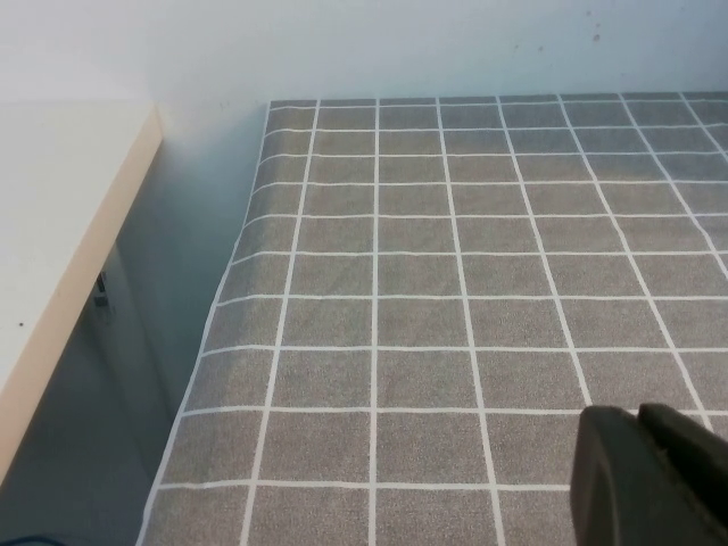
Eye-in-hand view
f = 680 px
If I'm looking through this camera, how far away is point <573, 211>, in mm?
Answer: It's roughly 490 millimetres from the lens.
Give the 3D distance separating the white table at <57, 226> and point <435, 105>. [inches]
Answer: Roughly 13.1 inches in a straight line.
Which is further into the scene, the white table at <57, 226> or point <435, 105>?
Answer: It's point <435, 105>.
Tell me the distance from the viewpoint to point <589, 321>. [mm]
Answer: Close to 394 millimetres.
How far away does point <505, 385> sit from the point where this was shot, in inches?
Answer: It's about 13.9 inches away.
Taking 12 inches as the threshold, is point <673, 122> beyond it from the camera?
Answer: Yes.
